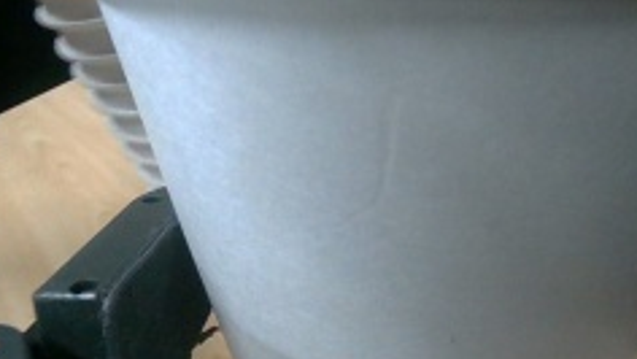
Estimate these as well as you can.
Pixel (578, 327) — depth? Around 0.059 m.
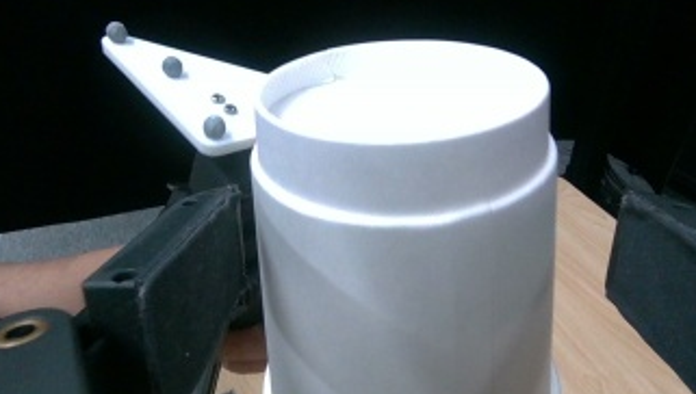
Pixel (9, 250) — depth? Around 1.530 m.
